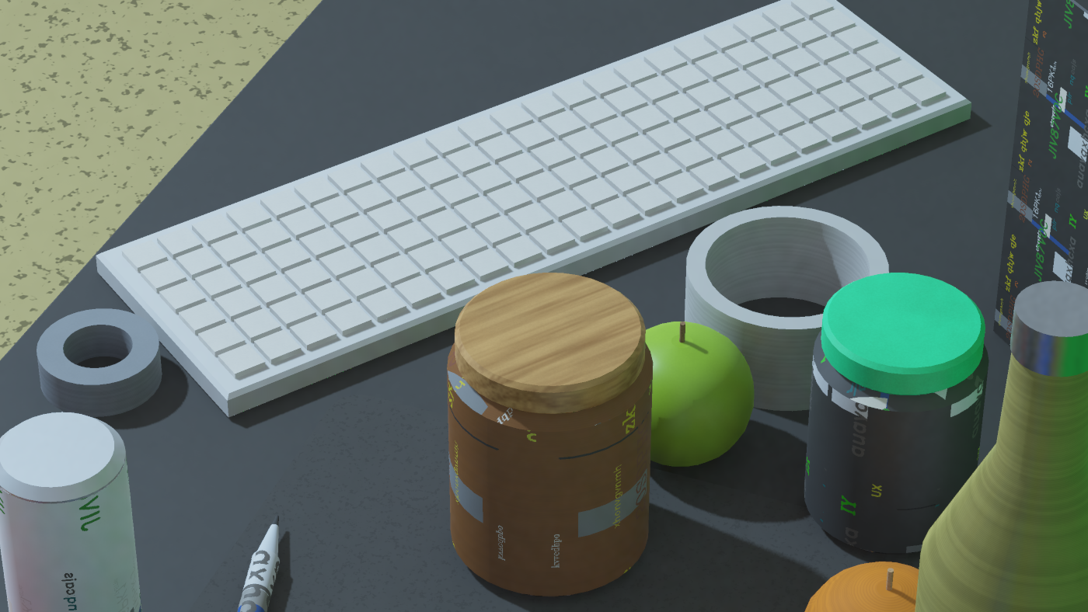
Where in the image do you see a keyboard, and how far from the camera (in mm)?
(522, 196), 1633 mm

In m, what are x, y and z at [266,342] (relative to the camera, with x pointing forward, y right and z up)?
(1.543, -0.128, -0.017)

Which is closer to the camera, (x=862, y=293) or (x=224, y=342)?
(x=862, y=293)

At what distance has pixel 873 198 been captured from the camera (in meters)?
1.661

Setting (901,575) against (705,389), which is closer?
(901,575)

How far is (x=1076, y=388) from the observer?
1.110m

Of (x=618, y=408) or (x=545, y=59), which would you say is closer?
(x=618, y=408)

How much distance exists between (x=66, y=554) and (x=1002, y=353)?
0.485 metres

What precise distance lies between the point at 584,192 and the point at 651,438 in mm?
204

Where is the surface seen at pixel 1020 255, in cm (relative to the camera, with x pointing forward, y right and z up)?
(153.4, 21.9, 2.3)

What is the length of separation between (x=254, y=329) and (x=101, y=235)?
141.3 centimetres

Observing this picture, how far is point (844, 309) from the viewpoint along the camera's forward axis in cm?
141.9

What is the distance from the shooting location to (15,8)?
10.581ft

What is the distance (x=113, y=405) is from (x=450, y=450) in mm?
190

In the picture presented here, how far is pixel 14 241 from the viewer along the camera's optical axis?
293.2 cm

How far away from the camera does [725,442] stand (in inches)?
58.13

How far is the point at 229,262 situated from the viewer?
1593 millimetres

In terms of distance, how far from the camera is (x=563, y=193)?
1.635 m
